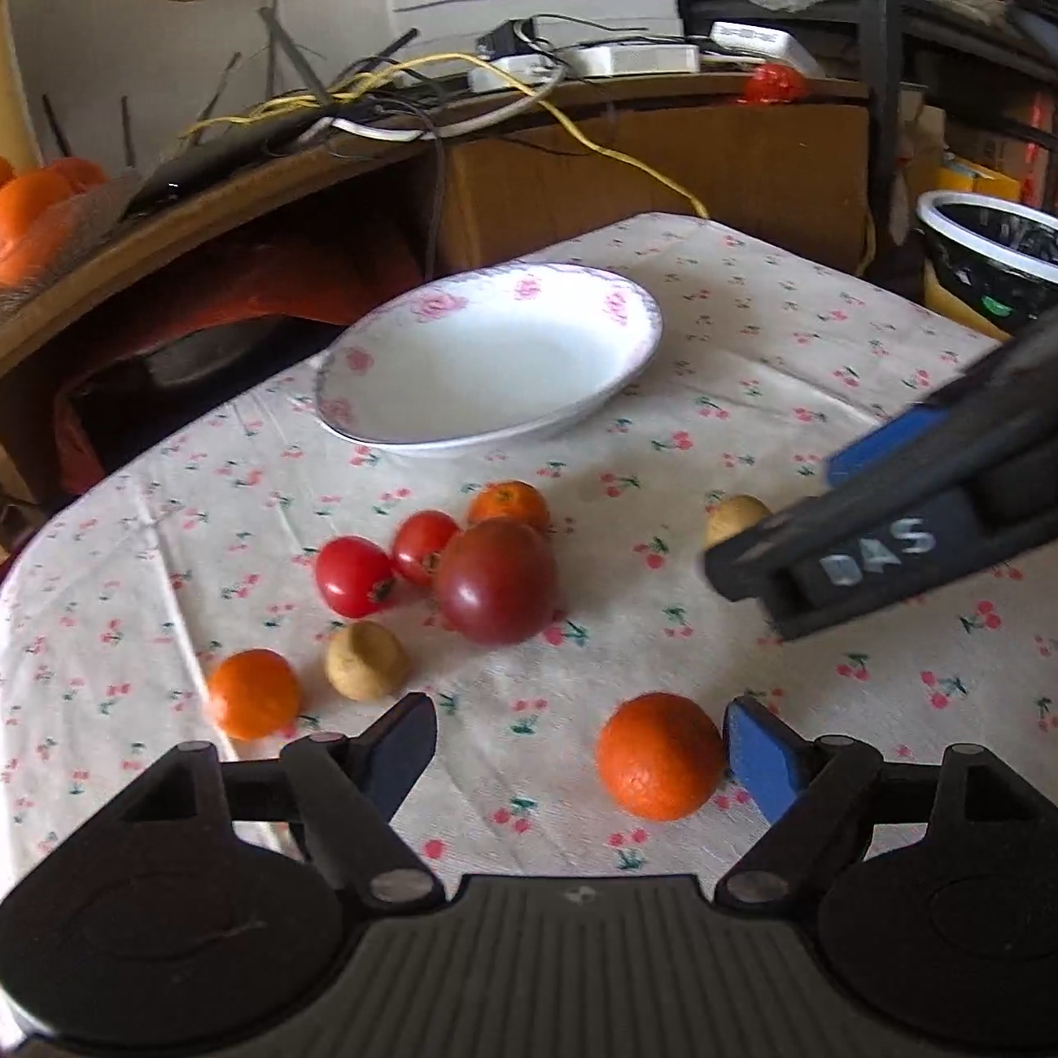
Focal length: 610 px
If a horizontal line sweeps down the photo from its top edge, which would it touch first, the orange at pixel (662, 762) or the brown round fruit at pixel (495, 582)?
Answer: the brown round fruit
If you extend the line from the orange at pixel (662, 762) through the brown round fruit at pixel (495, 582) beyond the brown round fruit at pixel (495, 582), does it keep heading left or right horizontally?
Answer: left
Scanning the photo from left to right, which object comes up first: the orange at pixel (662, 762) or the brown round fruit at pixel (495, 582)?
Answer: the brown round fruit
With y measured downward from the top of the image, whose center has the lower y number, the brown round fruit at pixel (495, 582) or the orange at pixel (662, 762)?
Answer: the brown round fruit
